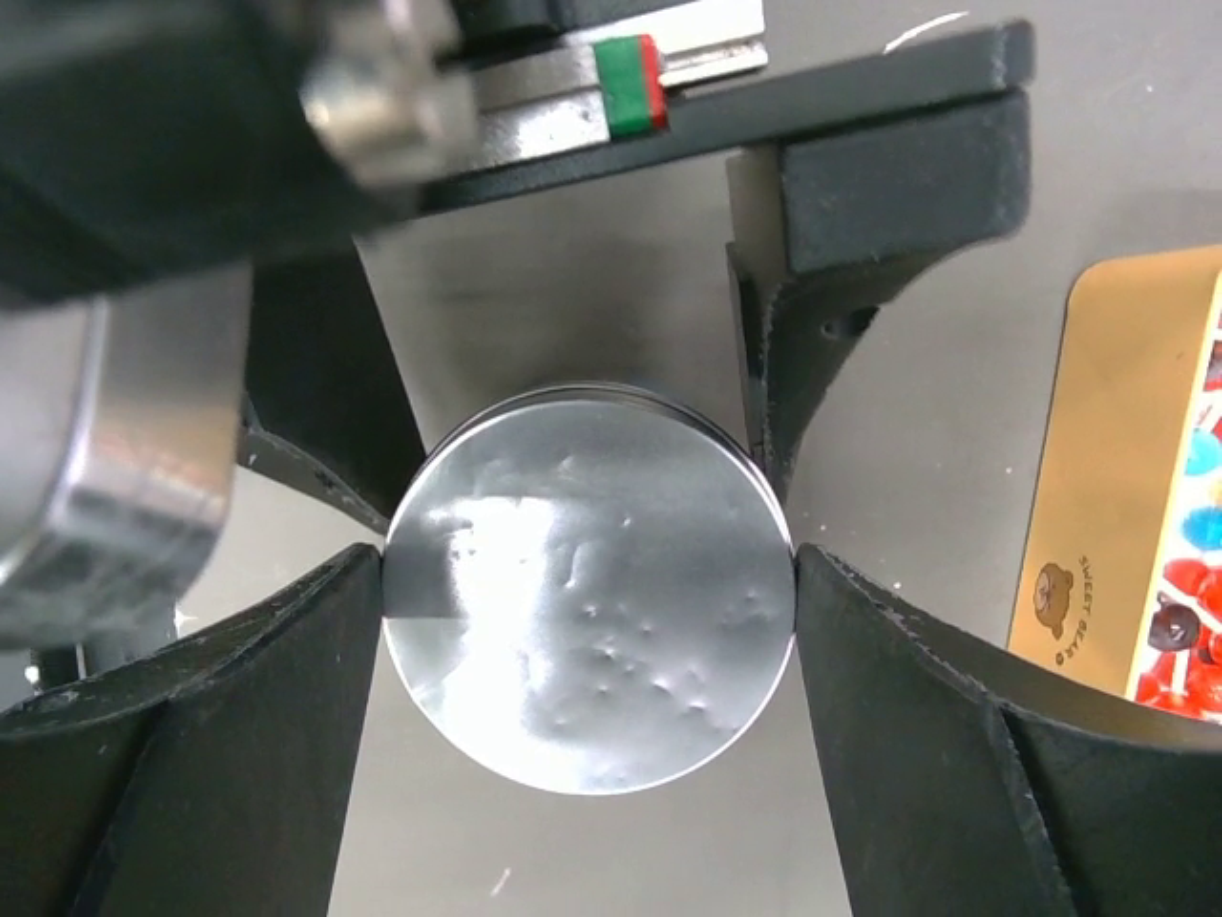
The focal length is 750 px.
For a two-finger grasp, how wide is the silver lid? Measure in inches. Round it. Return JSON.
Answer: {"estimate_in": 3}
